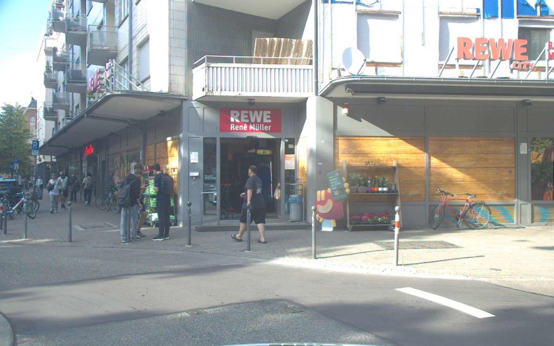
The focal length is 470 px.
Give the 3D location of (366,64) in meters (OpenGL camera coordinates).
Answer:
(2.33, 2.76, -12.74)

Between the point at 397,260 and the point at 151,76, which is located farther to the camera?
the point at 151,76

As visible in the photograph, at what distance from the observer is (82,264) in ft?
27.1

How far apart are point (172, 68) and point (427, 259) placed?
872 centimetres

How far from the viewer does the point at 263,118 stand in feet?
44.8

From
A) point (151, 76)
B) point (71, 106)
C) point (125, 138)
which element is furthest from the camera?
point (71, 106)

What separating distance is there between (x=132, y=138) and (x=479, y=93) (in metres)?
13.0

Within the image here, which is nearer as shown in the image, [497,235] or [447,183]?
[497,235]

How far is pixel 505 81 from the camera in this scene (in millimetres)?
11223

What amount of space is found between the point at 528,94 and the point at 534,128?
2.18 m

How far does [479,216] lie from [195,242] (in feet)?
24.7

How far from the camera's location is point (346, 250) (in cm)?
935

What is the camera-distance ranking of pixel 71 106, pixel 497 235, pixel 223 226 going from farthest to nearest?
pixel 71 106 > pixel 223 226 > pixel 497 235

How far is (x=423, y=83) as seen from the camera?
1116 cm

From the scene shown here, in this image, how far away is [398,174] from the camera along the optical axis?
12.6m

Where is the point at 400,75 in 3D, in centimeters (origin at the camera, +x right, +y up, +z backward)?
(336, 254, -1314)

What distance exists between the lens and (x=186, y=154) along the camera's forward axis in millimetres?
13364

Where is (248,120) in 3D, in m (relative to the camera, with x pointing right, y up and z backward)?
(-0.96, 1.39, -13.65)

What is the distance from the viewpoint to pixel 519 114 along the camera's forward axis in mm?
13415

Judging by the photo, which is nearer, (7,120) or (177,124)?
(177,124)

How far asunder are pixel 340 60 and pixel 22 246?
30.2 feet

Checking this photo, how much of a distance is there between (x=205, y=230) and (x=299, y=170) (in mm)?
3290

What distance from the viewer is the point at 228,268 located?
779 centimetres
